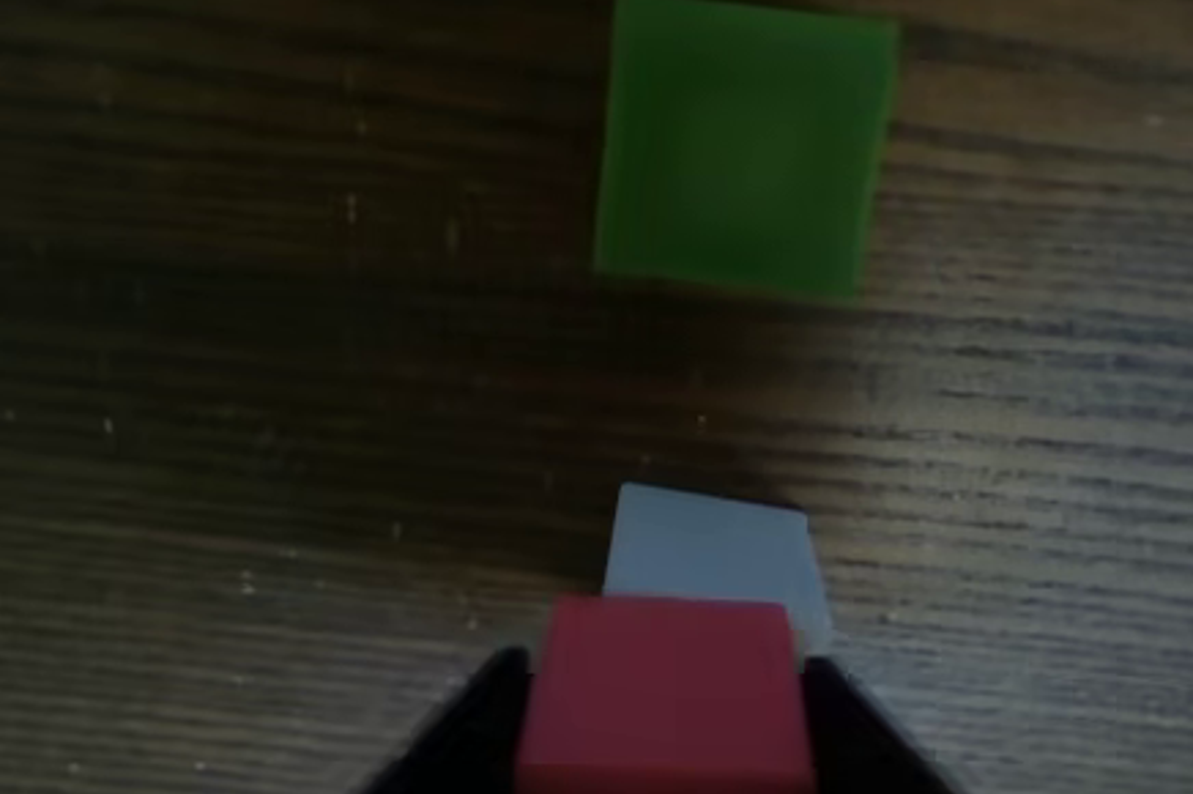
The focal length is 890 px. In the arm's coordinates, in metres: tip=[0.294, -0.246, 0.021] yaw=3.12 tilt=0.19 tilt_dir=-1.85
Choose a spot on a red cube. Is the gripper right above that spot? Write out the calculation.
Red cube: at (658, 705)
Spot straight below the gripper: (655, 708)
Gap right in the picture ≈ 0.000 m
Gap up in the picture ≈ 0.011 m
Picture right, in the arm's axes = (cos(yaw), sin(yaw)) = (cos(3.12), sin(3.12)) = (-1.000, 0.022)
Picture up, in the arm's axes = (-sin(yaw), cos(yaw)) = (-0.022, -1.000)
Move = gap right × picture right + gap up × picture up = 0.000 × (-1.000, 0.022) + 0.011 × (-0.022, -1.000) = (0.000, -0.011) m
Goal = tip + move = (0.294, -0.246) + (0.000, -0.011) = (0.294, -0.257) m
Distance to move = √(0.000² + (-0.011)²) = 0.011 m
Lined up (within 0.02 m)? 0.011 < 0.02, so yes
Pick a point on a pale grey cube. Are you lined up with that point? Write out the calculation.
Pale grey cube: at (718, 557)
Spot straight below the gripper: (655, 708)
Gap right in the picture ≈ 0.008 m
Gap up in the picture ≈ 0.009 m
Picture right, in the arm's axes = (cos(yaw), sin(yaw)) = (cos(3.12), sin(3.12)) = (-1.000, 0.022)
Picture up, in the arm's axes = (-sin(yaw), cos(yaw)) = (-0.022, -1.000)
Move = gap right × picture right + gap up × picture up = 0.008 × (-1.000, 0.022) + 0.009 × (-0.022, -1.000) = (-0.008, -0.009) m
Goal = tip + move = (0.294, -0.246) + (-0.008, -0.009) = (0.286, -0.255) m
Distance to move = √((-0.008)² + (-0.009)²) = 0.012 m
Lined up (within 0.02 m)? 0.012 < 0.02, so yes
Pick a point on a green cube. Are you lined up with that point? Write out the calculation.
Green cube: at (745, 143)
Spot straight below the gripper: (655, 708)
Gap right in the picture ≈ 0.008 m
Gap up in the picture ≈ 0.060 m
Picture right, in the arm's axes = (cos(yaw), sin(yaw)) = (cos(3.12), sin(3.12)) = (-1.000, 0.022)
Picture up, in the arm's axes = (-sin(yaw), cos(yaw)) = (-0.022, -1.000)
Move = gap right × picture right + gap up × picture up = 0.008 × (-1.000, 0.022) + 0.060 × (-0.022, -1.000) = (-0.009, -0.060) m
Goal = tip + move = (0.294, -0.246) + (-0.009, -0.060) = (0.285, -0.306) m
Distance to move = √((-0.009)² + (-0.060)²) = 0.061 m
Lined up (within 0.02 m)? 0.061 ≥ 0.02, so no
